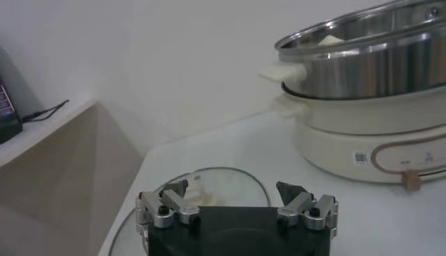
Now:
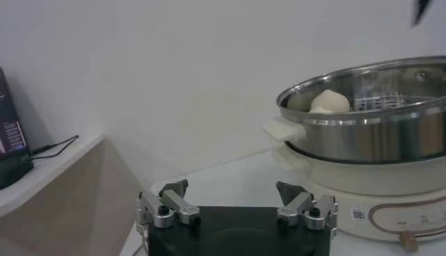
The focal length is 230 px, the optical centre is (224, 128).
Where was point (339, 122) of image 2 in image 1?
[342, 53]
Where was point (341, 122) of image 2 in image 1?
[344, 53]
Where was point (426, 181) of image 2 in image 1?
[434, 115]
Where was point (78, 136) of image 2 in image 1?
[68, 100]
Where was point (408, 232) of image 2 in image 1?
[411, 172]
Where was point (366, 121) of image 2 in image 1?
[371, 48]
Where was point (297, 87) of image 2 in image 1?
[298, 34]
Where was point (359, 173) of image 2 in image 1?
[363, 110]
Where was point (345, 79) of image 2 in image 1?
[350, 25]
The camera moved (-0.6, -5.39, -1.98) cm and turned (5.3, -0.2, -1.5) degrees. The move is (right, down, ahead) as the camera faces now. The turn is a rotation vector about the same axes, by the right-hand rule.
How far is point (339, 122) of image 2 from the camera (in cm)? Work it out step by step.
Same point in image 1: (342, 53)
Lens distortion: small
Without the rotation = (342, 53) rotated by (-5.3, 0.2, 1.5) degrees = (342, 79)
Disparity in y = 79 - 122 = -43 px
Pixels from centre = 79 - 128 = -49 px
Depth = (focal length * move down - pixels from centre * move ahead) / disparity = (230 * (-5.39) - (-49) * (-1.98)) / (-43) = (-1239.7 - 97.02) / (-43) = -1336.72 / (-43) = 31.1 cm
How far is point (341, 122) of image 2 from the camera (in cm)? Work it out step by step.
Same point in image 1: (344, 53)
Lens distortion: small
Without the rotation = (344, 53) rotated by (-5.3, 0.2, 1.5) degrees = (344, 79)
Disparity in y = 79 - 122 = -43 px
Pixels from centre = 79 - 128 = -49 px
Depth = (focal length * move down - pixels from centre * move ahead) / disparity = (230 * (-5.39) - (-49) * (-1.98)) / (-43) = (-1239.7 - 97.02) / (-43) = -1336.72 / (-43) = 31.1 cm
